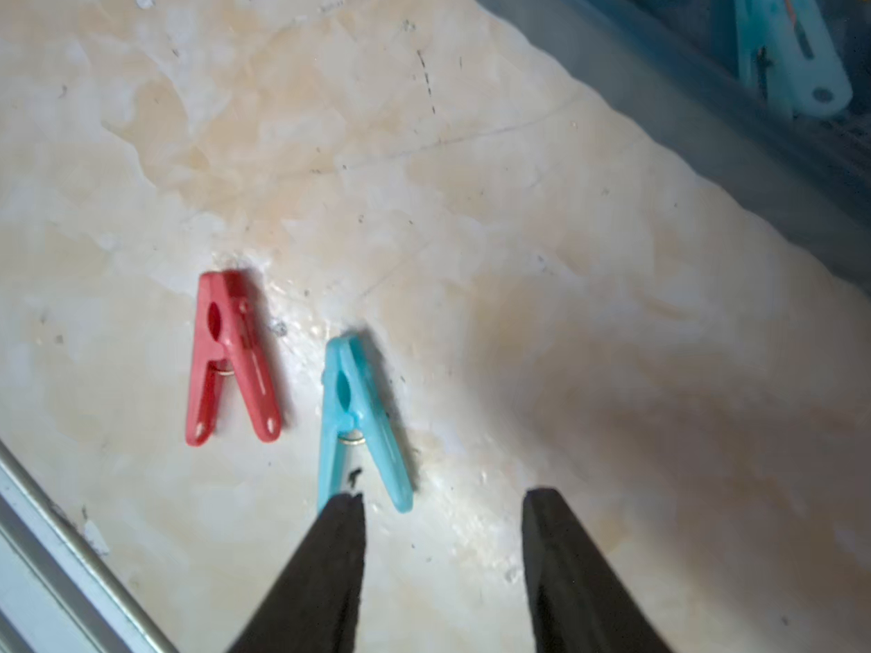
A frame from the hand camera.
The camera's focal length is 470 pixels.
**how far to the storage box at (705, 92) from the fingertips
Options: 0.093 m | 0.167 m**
0.093 m

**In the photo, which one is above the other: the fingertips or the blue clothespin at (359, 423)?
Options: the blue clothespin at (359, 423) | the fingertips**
the blue clothespin at (359, 423)

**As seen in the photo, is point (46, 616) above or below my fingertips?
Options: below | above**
below

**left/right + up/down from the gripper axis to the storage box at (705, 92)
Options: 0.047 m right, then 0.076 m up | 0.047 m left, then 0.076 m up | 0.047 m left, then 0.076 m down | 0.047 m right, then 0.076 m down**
0.047 m right, then 0.076 m up

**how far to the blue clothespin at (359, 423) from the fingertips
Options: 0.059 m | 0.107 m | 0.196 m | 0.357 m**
0.059 m

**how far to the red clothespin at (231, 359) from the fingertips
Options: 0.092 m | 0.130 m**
0.092 m

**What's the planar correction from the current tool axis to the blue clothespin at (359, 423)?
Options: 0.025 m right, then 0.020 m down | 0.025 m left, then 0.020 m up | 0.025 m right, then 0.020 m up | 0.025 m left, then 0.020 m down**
0.025 m left, then 0.020 m down

